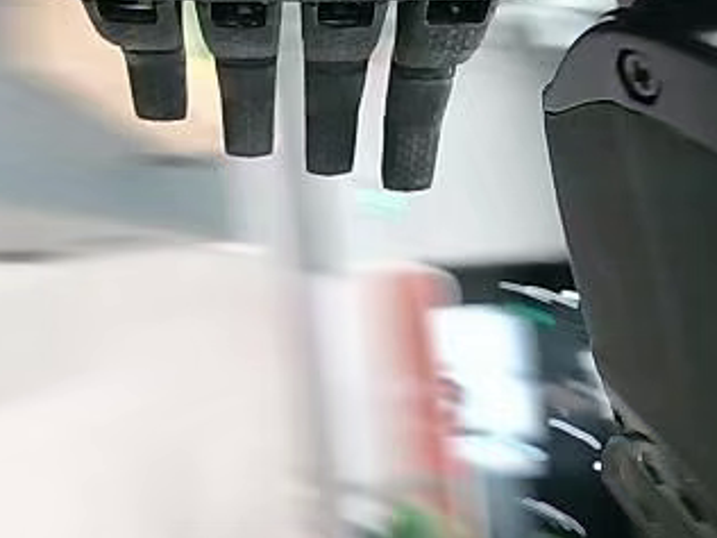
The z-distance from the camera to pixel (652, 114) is 7 cm.
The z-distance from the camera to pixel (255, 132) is 16 cm.
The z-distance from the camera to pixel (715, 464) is 8 cm.
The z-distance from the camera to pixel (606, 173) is 8 cm.
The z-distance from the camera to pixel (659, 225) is 7 cm.
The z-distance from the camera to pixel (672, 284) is 8 cm.
